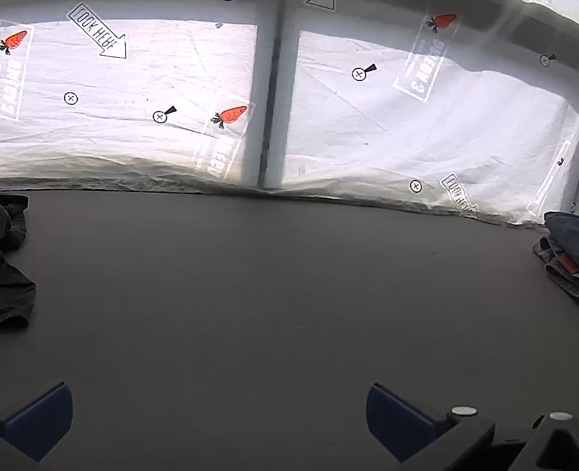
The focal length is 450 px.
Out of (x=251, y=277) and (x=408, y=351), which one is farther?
(x=251, y=277)

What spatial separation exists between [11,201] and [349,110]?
67.7 centimetres

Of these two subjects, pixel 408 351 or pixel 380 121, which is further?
pixel 380 121

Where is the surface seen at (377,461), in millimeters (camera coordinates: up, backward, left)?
(-218, -404, -94)

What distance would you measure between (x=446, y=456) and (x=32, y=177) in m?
0.989

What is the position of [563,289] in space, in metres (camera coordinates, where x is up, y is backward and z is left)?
(-0.093, -0.809, -0.573)

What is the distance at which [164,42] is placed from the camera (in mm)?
786

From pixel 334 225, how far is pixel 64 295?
0.515m

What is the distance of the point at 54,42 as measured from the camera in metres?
0.745

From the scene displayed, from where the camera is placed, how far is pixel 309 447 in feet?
1.343

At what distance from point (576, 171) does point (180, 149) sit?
1.010 m

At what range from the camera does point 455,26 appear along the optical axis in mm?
837

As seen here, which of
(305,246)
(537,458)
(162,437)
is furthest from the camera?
(305,246)

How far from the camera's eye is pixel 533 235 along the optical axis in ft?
3.431

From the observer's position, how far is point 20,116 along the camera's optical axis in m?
0.804

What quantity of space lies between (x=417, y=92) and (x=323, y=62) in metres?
0.213

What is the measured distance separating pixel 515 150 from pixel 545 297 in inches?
15.85

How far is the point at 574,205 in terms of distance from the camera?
1.076m

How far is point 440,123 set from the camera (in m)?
0.950

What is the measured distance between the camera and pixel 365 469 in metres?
0.394

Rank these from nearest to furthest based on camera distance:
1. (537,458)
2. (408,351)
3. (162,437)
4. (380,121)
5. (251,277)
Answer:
(537,458), (162,437), (408,351), (251,277), (380,121)

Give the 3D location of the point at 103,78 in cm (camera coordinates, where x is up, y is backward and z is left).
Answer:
(31.7, -80.4, 35.3)
